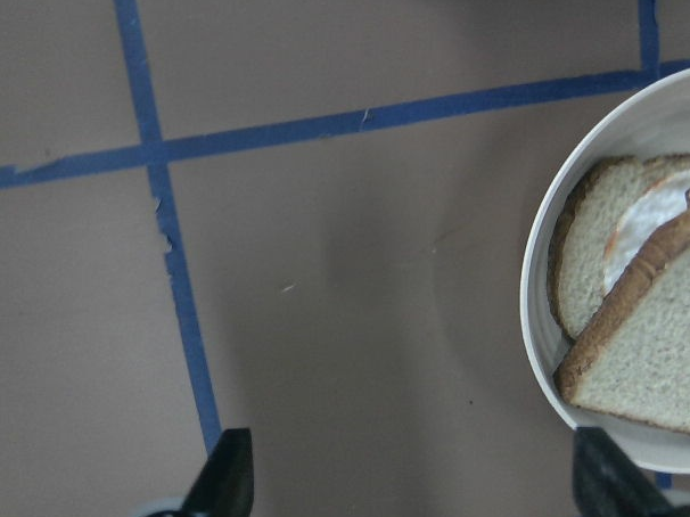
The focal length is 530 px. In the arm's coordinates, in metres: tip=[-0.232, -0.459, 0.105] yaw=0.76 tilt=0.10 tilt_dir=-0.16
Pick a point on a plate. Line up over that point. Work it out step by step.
Plate: pixel (679, 114)
Going straight down, the gripper lands at: (377, 324)
Error right in the image ≈ 0.143 m
Error up in the image ≈ 0.103 m
Image right, in the arm's axes = (cos(yaw), sin(yaw)) = (cos(0.76), sin(0.76)) = (0.725, 0.689)
Image up, in the arm's axes = (-sin(yaw), cos(yaw)) = (-0.689, 0.725)
Move = error right * image right + error up * image up = 0.143 * (0.725, 0.689) + 0.103 * (-0.689, 0.725) = (0.033, 0.173) m
Target = tip + move = (-0.232, -0.459) + (0.033, 0.173) = (-0.199, -0.286) m
Length of the move = sqrt(0.033^2 + 0.173^2) = 0.176 m
Already lined up (within 0.02 m)? 0.176 >= 0.02, so no
